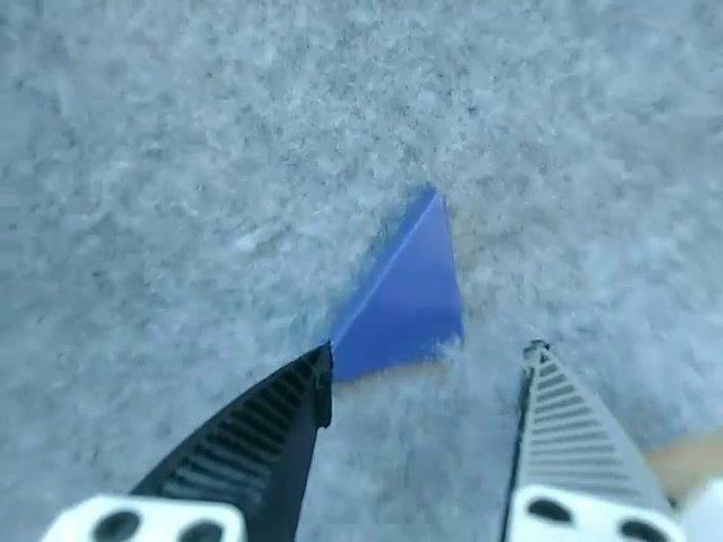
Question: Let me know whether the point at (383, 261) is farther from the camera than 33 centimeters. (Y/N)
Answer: N

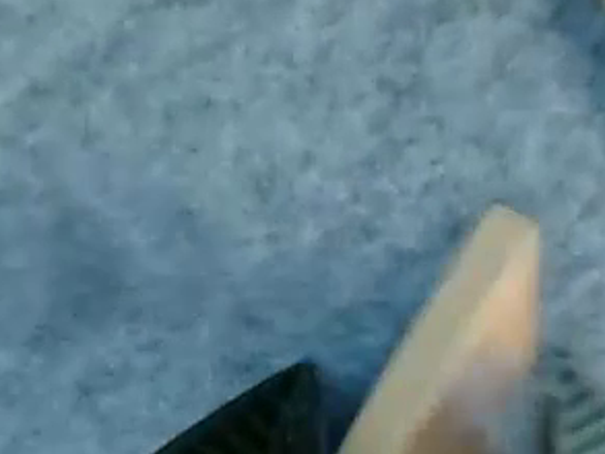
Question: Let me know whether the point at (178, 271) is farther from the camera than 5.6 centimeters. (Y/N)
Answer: Y

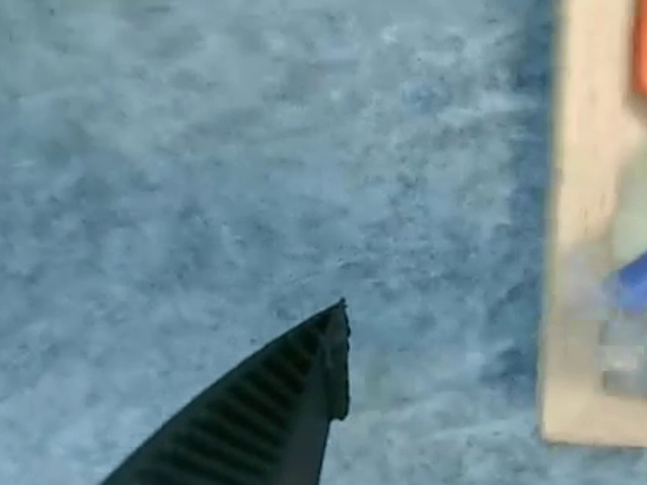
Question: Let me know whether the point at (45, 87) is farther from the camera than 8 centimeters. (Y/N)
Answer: Y

